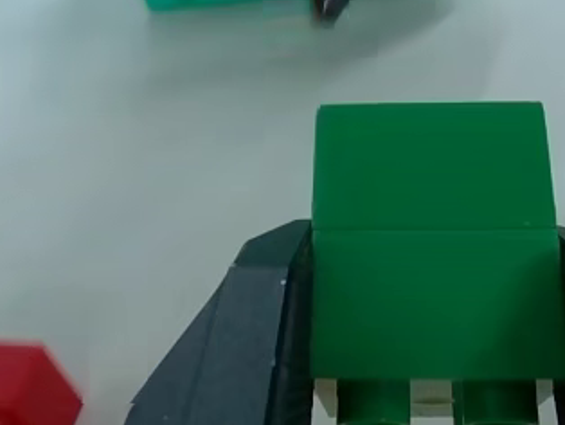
Operator: Would you say the point at (x=421, y=344) or the point at (x=135, y=0) is farther from the camera?
Robot: The point at (x=135, y=0), it's more distant.
Operator: How far from the camera would you say the green block located at (x=434, y=262) is?
Robot: Approximately 8.7 cm.
Operator: Measure how far the point at (x=459, y=260) and the green block located at (x=434, y=262) are from each other.
Robot: Close to 0.3 cm.
Operator: quick q: the point at (x=538, y=229) under 20 cm from the cam?
Robot: Yes
Operator: How far does the point at (x=393, y=402) lie from the point of view of this shot?
Robot: 8.5 cm.
Operator: Find the depth of the point at (x=456, y=402).
Robot: Close to 8.6 cm.
Operator: Is the point at (x=459, y=260) nearer than 4 cm to the camera or not?
Robot: No
